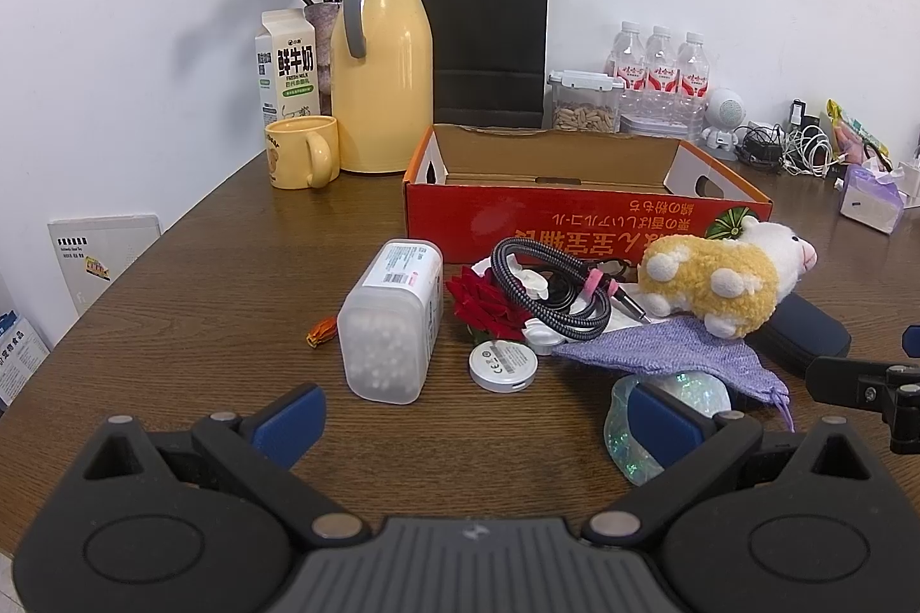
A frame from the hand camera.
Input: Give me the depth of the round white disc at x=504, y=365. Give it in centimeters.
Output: about 27.1 centimeters
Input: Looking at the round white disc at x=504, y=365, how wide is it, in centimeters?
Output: about 4.0 centimeters
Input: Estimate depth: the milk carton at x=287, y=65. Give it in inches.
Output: about 23.4 inches
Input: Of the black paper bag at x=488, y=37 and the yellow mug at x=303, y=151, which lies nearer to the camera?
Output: the yellow mug
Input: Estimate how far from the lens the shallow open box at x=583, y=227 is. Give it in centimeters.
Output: about 37.5 centimeters
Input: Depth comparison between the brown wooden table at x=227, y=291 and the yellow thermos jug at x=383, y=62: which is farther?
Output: the yellow thermos jug
